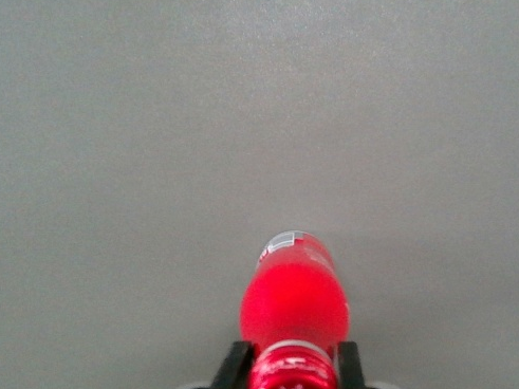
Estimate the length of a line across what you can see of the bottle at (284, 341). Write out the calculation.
Physical span ≈ 3.3 cm
Opposite edges: (252, 341), (338, 341)
Span in the image = 338 - 252 = 86 px
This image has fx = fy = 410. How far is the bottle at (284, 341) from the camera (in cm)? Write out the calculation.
Distance from the camera = focal length * physical span / span in the image = 410 * 3.3 / 86 = 15.7 cm
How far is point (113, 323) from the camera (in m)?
0.299
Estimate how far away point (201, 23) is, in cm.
27.7
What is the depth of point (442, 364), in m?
0.312
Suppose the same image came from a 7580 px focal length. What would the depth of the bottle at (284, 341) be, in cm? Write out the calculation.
Distance from the camera = focal length * physical span / span in the image = 7580 * 3.3 / 86 = 290.9 cm
